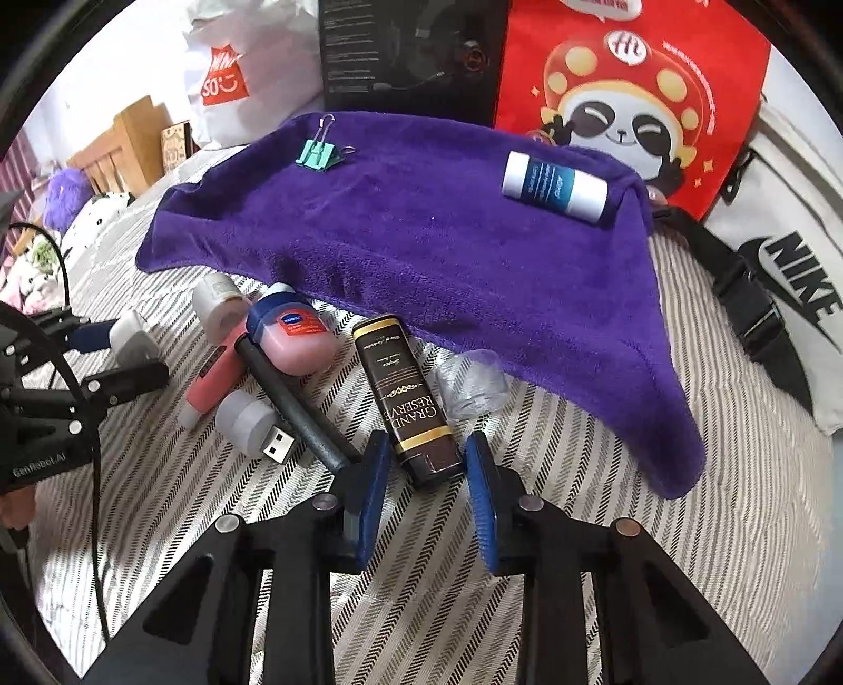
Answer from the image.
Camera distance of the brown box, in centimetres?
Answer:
12.5
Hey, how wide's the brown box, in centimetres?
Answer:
2.1
